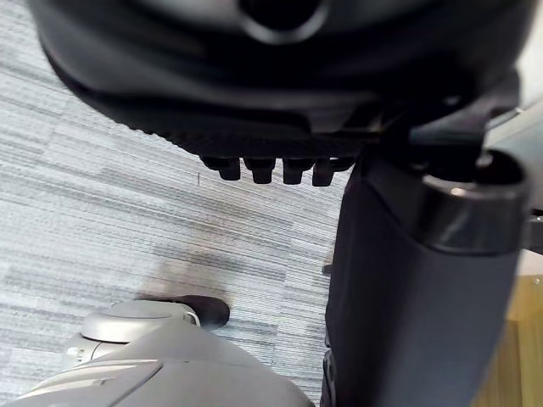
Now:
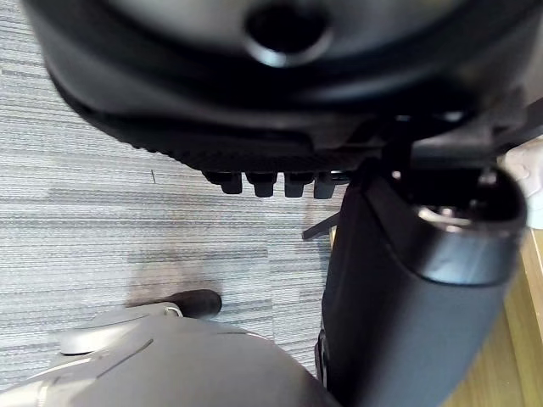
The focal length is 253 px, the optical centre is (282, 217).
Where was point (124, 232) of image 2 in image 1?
[157, 224]
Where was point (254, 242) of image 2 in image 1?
[275, 263]
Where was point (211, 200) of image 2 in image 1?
[244, 213]
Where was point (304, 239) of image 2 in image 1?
[323, 273]
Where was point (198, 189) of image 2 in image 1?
[235, 200]
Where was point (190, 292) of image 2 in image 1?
[202, 297]
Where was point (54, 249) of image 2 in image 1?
[90, 224]
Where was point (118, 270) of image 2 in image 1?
[142, 258]
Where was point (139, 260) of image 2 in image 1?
[164, 254]
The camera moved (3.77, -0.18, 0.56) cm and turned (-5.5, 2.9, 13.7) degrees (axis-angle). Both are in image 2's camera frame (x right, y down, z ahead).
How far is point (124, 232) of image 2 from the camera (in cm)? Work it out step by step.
Same point in image 1: (157, 224)
Lens distortion: small
Corrected for the turn = (157, 224) rotated by (5.5, -2.9, -13.7) degrees = (144, 231)
Parallax in x = 144 - 124 = 20 px
Pixels from centre = 144 - 282 = -138 px
Depth = (focal length × move right - pixels from centre × move ahead) / parallax = (253 × 3.77 - (-138) × 0.56) / 20 = (953.81 - (-77.28)) / 20 = 1031.09 / 20 = 51.6 cm
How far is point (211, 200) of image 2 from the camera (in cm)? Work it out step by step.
Same point in image 1: (244, 213)
Lens distortion: small
Corrected for the turn = (244, 213) rotated by (5.5, -2.9, -13.7) degrees = (228, 199)
Parallax in x = 228 - 211 = 17 px
Pixels from centre = 228 - 282 = -54 px
Depth = (focal length × move right - pixels from centre × move ahead) / parallax = (253 × 3.77 - (-54) × 0.56) / 17 = (953.81 - (-30.24)) / 17 = 984.05 / 17 = 57.9 cm
